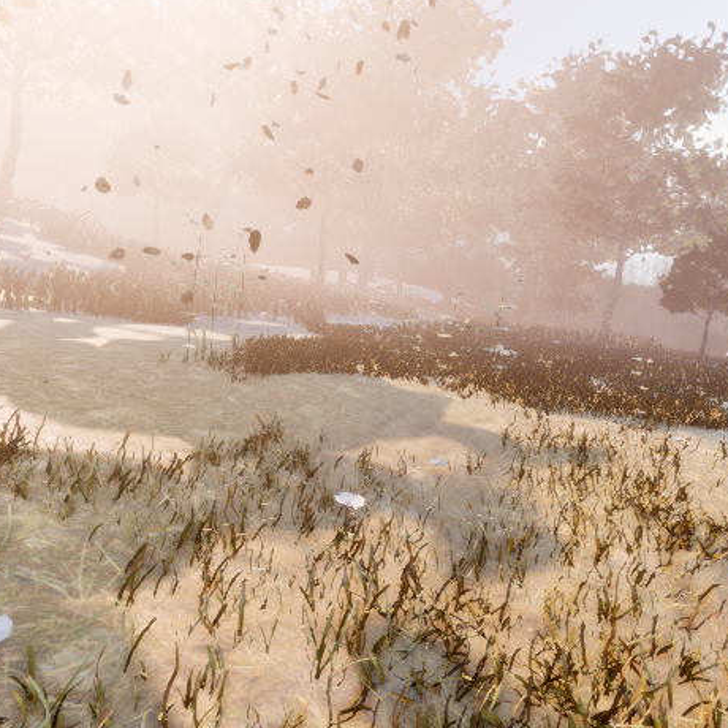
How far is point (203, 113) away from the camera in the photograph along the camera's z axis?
171 feet

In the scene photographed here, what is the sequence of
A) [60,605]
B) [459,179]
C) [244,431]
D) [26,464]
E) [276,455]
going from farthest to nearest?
[459,179]
[244,431]
[276,455]
[26,464]
[60,605]

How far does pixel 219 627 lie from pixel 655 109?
169ft

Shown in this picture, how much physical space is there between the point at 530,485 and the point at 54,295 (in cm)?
1857

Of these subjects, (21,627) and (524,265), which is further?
(524,265)

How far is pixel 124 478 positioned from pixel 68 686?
2499mm

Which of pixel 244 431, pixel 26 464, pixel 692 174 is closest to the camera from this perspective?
pixel 26 464

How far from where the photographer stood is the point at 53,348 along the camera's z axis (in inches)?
443

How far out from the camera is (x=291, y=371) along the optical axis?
11.8 meters

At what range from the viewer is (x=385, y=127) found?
157 feet

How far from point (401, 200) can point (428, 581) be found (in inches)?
2990

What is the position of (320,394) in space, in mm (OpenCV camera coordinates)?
(-850, 613, 10429)

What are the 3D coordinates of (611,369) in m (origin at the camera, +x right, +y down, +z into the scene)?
(9.83, 0.20, 19.40)

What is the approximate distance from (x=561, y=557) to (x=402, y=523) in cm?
173

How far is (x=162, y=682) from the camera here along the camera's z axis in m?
3.11

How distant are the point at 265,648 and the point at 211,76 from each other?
160ft

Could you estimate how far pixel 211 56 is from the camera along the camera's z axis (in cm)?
4240

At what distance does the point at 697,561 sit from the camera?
17.2ft

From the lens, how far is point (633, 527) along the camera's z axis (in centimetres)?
605

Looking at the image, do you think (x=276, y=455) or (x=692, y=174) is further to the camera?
(x=692, y=174)

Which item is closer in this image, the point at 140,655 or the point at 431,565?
the point at 140,655

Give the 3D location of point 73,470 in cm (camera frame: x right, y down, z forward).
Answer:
(-298, 109, 549)

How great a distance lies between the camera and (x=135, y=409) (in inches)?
316
